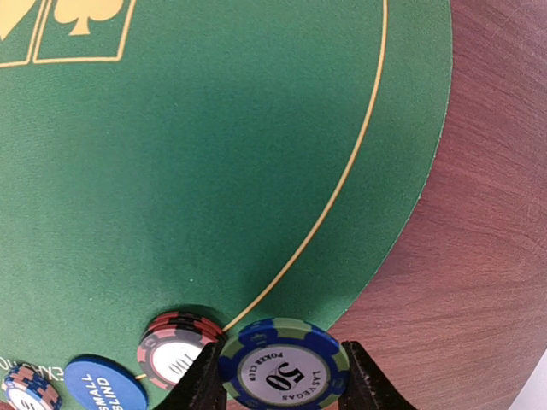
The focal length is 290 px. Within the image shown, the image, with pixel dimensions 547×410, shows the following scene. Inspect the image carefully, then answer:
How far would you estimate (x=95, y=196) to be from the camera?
0.096 m

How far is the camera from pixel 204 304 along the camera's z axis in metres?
0.111

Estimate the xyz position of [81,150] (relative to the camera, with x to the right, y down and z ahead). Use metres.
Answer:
(-0.074, -0.020, 0.091)

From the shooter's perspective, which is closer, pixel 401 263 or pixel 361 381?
pixel 361 381

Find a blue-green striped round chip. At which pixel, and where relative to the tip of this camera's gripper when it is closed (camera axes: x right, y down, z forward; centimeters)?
(284, 368), offset (0.0, -0.7, -1.8)

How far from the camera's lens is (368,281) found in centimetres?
12.0

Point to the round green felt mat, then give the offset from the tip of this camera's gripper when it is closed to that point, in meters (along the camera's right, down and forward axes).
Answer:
[170, 170], offset (-0.040, -0.066, 0.007)

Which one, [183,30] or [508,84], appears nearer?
[183,30]

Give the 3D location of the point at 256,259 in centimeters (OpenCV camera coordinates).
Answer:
(-0.8, 2.2, 11.0)

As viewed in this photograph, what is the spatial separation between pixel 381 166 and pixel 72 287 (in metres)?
0.141

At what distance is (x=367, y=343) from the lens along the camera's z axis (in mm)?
130

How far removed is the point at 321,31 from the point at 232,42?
3.4cm

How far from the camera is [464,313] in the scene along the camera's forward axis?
0.456 ft

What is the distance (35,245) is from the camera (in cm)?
9.4

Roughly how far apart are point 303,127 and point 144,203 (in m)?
0.065

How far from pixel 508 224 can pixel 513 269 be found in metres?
0.036

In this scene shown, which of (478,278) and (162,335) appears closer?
(162,335)

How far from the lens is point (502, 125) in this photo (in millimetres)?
118

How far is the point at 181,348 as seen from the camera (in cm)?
10.3
